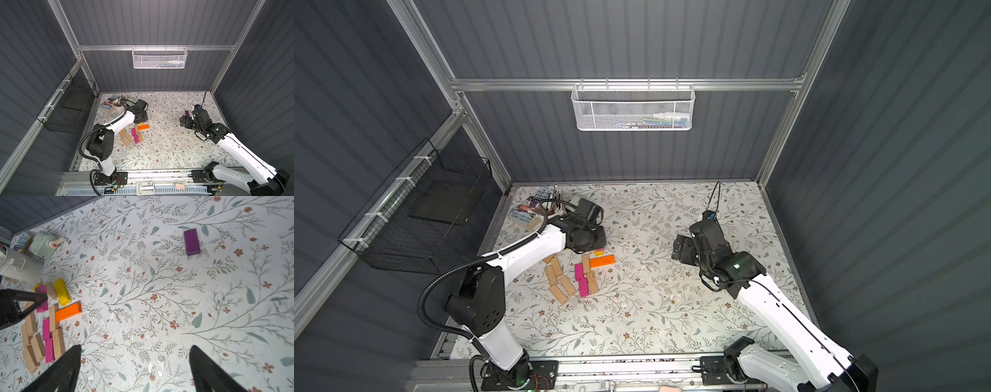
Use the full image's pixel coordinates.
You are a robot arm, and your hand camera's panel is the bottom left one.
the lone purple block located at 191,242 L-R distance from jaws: Right by 136 mm
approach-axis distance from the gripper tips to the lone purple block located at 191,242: 248 mm
